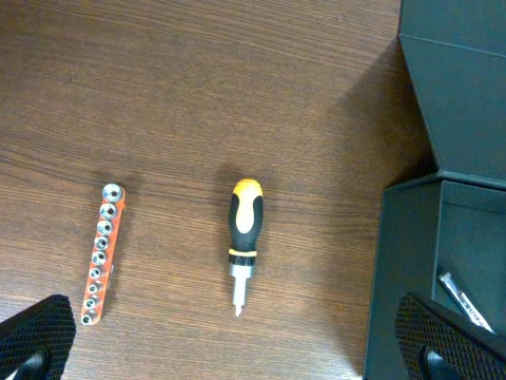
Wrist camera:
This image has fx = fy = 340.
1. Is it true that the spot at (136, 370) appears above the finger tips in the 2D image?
No.
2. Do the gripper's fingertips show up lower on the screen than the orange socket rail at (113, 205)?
Yes.
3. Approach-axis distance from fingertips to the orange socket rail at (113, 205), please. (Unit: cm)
The orange socket rail at (113, 205) is 18.7 cm ahead.
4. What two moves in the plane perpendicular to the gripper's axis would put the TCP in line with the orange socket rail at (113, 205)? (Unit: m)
To center the orange socket rail at (113, 205) on the tool axis, the gripper moves 0.106 m to the left and 0.068 m down.
